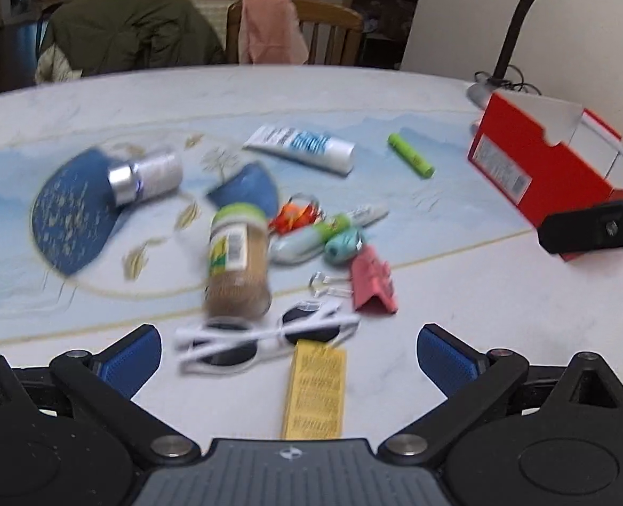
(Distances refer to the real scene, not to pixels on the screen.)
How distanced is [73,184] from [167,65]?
95.8cm

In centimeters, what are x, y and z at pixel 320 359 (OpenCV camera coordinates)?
(0.6, 6.5, 24.0)

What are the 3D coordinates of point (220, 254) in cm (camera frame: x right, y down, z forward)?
(-6.4, 0.1, 27.4)

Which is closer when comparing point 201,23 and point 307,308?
point 307,308

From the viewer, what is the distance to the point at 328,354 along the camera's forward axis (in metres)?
0.24

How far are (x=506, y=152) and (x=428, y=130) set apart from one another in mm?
146

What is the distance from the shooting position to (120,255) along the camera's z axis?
307 mm

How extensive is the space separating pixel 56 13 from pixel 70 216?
1.03m

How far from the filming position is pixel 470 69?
3.448 feet

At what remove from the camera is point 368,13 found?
3.21m

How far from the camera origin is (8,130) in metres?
0.41

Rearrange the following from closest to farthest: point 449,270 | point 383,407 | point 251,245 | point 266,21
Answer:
1. point 383,407
2. point 251,245
3. point 449,270
4. point 266,21

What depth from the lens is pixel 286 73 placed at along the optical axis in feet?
2.11

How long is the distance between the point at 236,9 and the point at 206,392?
1.12 m

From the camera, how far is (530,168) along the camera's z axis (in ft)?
1.42

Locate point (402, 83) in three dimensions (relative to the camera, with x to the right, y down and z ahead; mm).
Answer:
(180, -326, 714)

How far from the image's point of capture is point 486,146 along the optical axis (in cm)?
49.3

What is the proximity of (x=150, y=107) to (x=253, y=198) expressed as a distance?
0.24 metres

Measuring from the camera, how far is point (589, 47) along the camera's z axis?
2.238 ft

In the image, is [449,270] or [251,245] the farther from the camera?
[449,270]

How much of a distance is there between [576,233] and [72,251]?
35.5 cm

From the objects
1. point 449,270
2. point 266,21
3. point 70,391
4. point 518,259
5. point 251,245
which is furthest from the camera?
point 266,21
